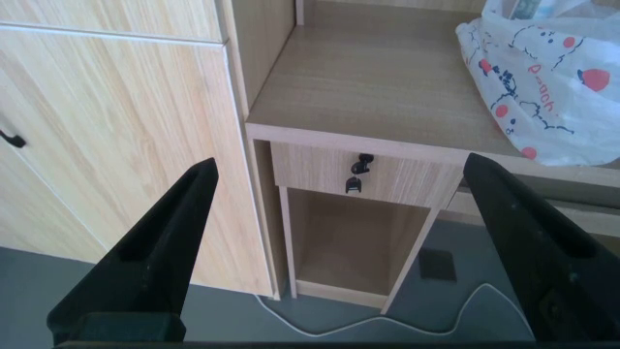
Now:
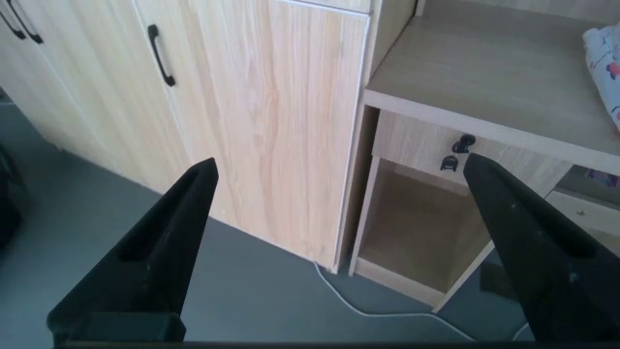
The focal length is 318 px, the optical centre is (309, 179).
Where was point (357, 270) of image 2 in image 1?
[300, 291]
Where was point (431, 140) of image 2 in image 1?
[330, 163]
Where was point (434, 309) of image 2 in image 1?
[382, 311]
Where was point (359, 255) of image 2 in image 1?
[297, 278]
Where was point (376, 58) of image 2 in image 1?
[251, 86]
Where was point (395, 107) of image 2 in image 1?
[283, 137]
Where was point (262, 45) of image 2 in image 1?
[113, 89]
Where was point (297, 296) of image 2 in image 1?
[242, 335]
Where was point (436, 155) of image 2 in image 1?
[339, 178]
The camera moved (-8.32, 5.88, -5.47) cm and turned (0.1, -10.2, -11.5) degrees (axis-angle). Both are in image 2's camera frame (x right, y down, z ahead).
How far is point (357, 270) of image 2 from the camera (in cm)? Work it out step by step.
Match in image 1: (300, 291)
Lens distortion: small
With the camera's turn undone = (300, 291) rotated by (-0.1, 10.2, 11.5) degrees = (334, 294)
Shift in y = 294 - 270 = 24 px
Pixels from centre = 294 - 179 = 115 px
Depth = (focal length · move down - pixels from centre · move ahead) / shift = (318 · 5.88 - 115 · (-5.47)) / 24 = (1869.84 - (-629.05)) / 24 = 2498.89 / 24 = 104.1 cm
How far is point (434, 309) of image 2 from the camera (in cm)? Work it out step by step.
Match in image 1: (382, 311)
Lens distortion: small
With the camera's turn undone = (382, 311) rotated by (-0.1, 10.2, 11.5) degrees = (414, 337)
Shift in y = 337 - 309 = 28 px
Pixels from centre = 337 - 179 = 158 px
Depth = (focal length · move down - pixels from centre · move ahead) / shift = (318 · 5.88 - 158 · (-5.47)) / 28 = (1869.84 - (-864.26)) / 28 = 2734.1 / 28 = 97.6 cm
